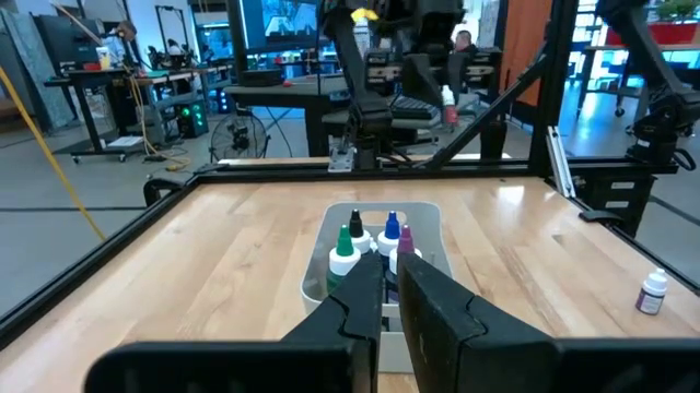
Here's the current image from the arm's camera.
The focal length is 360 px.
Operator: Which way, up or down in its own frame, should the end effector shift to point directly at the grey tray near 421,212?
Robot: Down
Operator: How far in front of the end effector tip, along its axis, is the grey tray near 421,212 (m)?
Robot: 0.307 meters
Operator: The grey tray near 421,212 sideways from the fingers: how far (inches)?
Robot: Right by 2.9 inches
